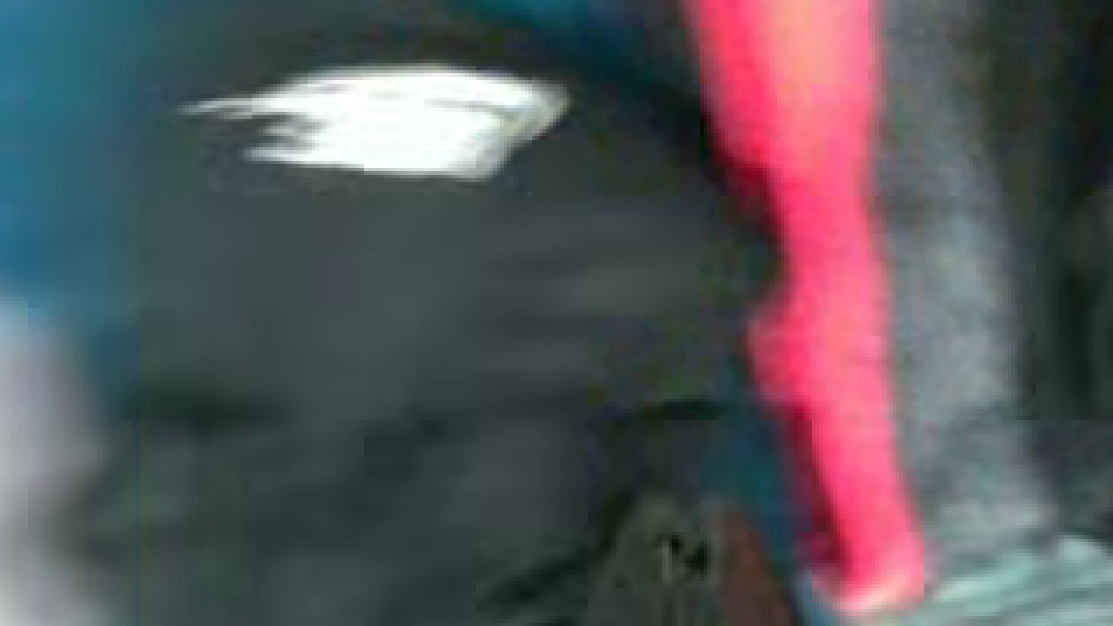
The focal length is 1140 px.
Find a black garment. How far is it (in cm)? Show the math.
Position in the image: (425, 351)
Edges: (102, 331), (703, 467)
Span in the image = √((703 - 102)² + (467 - 331)²) = 616 px
Physical span ≈ 12.3 cm
Depth = focal length · physical span / span in the image = 1140 · 12.3 / 616 = 22.8 cm
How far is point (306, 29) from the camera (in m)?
0.223
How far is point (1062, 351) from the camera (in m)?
0.244
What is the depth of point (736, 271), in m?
0.221
